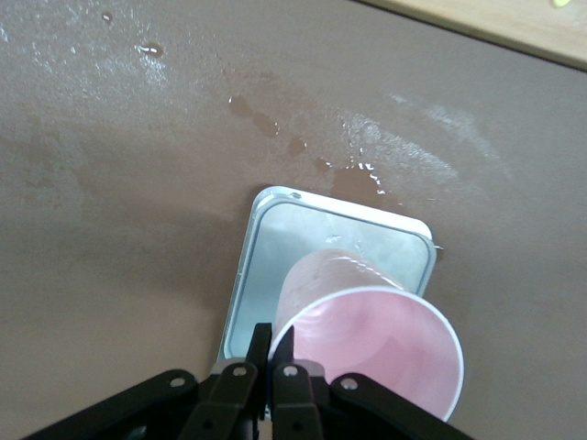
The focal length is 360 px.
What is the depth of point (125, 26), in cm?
25.4
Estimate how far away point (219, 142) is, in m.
0.28
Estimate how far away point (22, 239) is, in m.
0.28
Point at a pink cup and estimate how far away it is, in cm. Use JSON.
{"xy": [359, 324], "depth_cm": 21.4}
